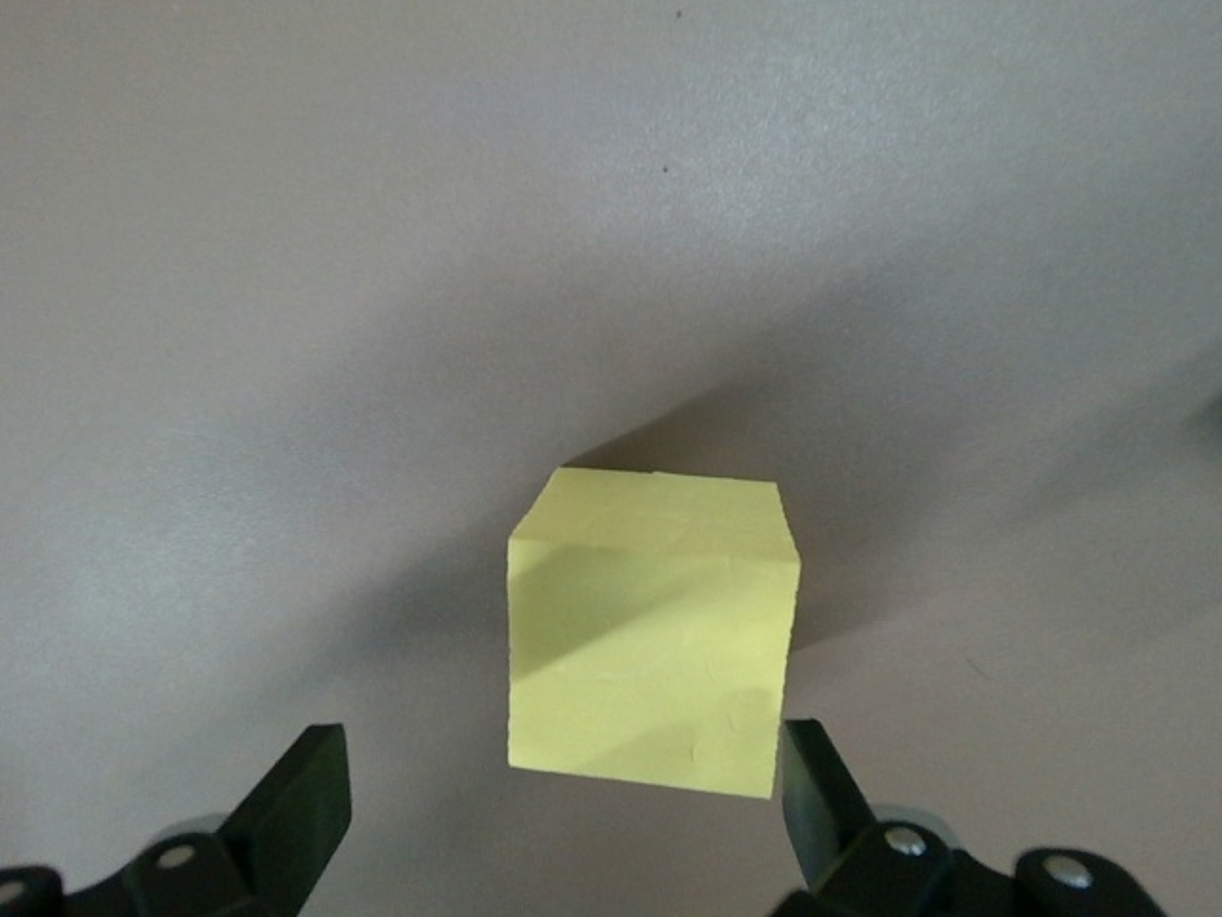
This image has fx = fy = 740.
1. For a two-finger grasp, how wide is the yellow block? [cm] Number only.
6.2
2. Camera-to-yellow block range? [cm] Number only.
16.3
